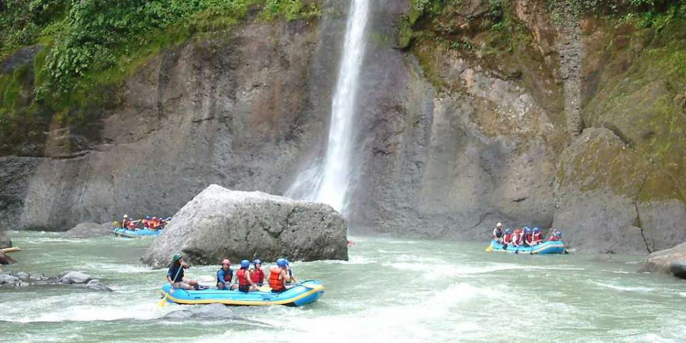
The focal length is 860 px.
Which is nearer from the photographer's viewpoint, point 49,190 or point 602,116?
point 602,116

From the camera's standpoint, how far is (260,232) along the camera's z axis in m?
20.9

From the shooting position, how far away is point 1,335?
42.7 ft

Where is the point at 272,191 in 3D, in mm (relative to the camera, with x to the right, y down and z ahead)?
(-2797, 793, 34296)

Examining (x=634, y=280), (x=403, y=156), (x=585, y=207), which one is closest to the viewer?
(x=634, y=280)

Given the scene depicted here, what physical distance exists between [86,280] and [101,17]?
2251cm

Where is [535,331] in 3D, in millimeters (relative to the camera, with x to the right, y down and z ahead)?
(3076, 2570, 13824)

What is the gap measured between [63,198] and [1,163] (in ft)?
11.1

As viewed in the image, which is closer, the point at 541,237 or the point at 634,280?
the point at 634,280

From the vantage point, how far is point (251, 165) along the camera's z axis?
3520cm

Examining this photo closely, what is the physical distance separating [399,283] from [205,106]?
1940 cm

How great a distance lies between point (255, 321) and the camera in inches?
568

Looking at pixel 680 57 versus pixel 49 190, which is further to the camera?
pixel 49 190

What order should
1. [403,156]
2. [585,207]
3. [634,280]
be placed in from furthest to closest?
[403,156] → [585,207] → [634,280]

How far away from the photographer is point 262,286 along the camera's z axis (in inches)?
638

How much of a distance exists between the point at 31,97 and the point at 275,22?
36.9 feet

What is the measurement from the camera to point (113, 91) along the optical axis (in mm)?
37154

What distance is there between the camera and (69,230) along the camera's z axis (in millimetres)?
33467

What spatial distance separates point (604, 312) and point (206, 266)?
925cm

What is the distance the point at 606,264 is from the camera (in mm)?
22987

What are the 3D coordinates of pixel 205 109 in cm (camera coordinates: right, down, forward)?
(-571, -259, 3605)

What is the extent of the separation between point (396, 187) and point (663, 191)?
9.93 meters

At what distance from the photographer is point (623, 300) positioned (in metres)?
16.7
